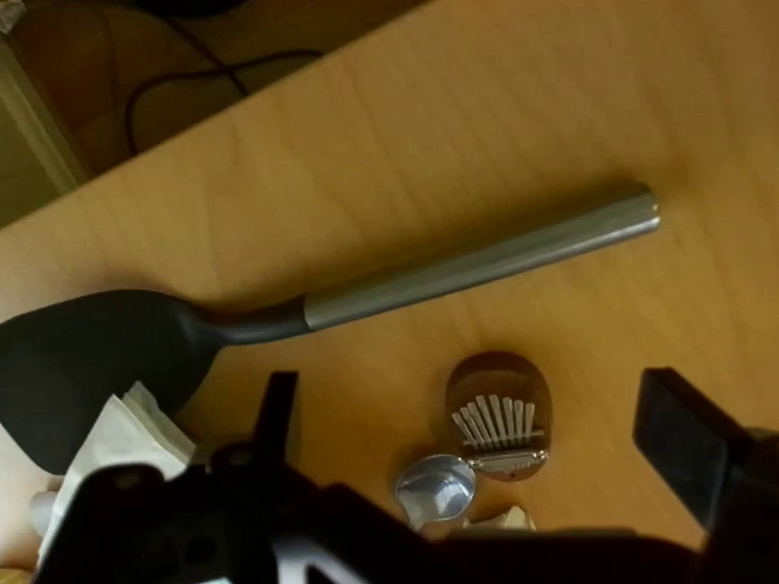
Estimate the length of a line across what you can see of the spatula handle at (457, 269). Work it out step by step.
Real span ~ 15.6 cm
Edge pixels: (305, 317), (657, 208)
Span in pixels = sqrt((657 - 305)**2 + (317 - 208)**2) = 368 px
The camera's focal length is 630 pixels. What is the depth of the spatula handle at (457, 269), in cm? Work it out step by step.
Depth = focal length * real span / span in pixels = 630 * 15.6 / 368 = 26.7 cm
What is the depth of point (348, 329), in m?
0.327
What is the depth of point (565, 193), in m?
0.278
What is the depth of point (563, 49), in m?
0.256
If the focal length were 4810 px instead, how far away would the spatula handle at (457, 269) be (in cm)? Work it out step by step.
Depth = focal length * real span / span in pixels = 4810 * 15.6 / 368 = 203.9 cm
